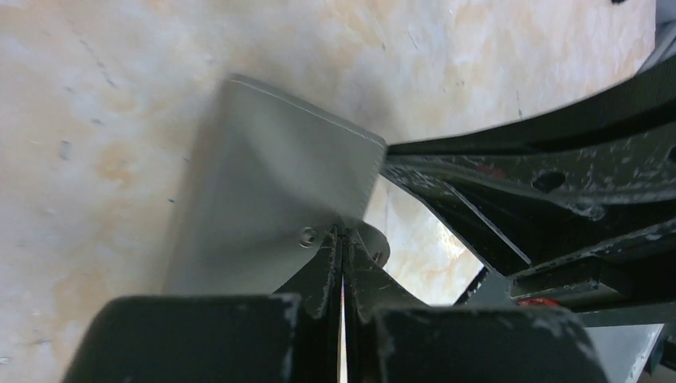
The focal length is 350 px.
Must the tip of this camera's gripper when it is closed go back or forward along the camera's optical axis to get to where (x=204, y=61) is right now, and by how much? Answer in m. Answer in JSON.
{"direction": "back", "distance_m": 0.019}

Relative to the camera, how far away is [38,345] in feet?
0.382

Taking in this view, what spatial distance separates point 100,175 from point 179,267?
0.044 meters

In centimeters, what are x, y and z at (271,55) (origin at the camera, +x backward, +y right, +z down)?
(-14.5, -3.0, -5.7)

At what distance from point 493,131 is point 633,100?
0.141ft

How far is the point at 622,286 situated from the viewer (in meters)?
0.108

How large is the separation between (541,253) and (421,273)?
0.342ft

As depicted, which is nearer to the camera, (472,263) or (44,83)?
(44,83)

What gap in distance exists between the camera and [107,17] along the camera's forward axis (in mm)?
111

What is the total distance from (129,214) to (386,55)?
0.139 m

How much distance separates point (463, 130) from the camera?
228 millimetres

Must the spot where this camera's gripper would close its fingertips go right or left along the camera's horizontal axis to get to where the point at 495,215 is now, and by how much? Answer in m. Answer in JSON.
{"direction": "right", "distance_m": 0.062}

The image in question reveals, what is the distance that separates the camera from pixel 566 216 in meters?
0.123

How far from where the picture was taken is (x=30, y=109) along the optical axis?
0.105 meters

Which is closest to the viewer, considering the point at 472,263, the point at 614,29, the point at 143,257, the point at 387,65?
the point at 143,257

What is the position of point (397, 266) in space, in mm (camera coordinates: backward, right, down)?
(-214, 33, 47)

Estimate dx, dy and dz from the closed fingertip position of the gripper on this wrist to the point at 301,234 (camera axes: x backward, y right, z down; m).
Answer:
(0.001, -0.018, -0.001)

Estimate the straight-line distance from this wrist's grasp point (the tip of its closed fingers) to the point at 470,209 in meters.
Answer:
0.058

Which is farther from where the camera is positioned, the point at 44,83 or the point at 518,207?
the point at 518,207

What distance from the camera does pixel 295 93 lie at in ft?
0.506

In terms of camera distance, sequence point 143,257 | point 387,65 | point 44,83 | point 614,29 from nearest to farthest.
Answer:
point 44,83 < point 143,257 < point 387,65 < point 614,29

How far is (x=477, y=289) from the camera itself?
270 millimetres

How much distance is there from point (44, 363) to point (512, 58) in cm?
30.0

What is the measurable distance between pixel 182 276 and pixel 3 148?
0.068m

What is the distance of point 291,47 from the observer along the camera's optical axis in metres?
0.149

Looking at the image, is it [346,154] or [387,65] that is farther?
[387,65]

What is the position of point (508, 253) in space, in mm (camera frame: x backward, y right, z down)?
(-153, 73, 28)
